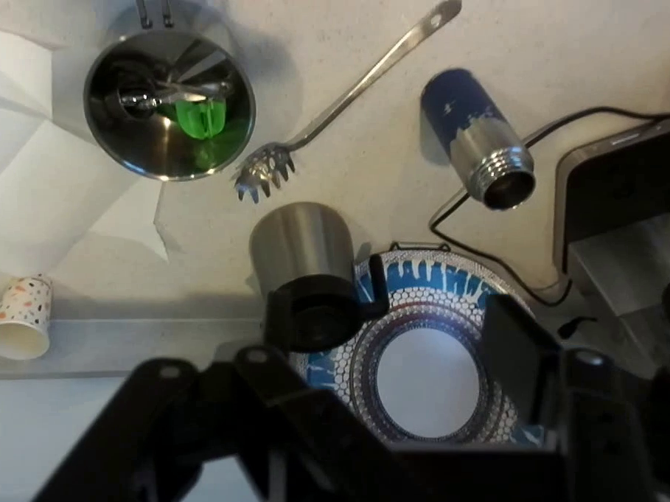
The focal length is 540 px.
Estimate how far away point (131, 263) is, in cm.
70.4
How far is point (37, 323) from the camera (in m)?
0.669
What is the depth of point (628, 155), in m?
0.625
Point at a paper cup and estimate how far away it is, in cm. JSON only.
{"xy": [27, 303], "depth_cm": 66.9}
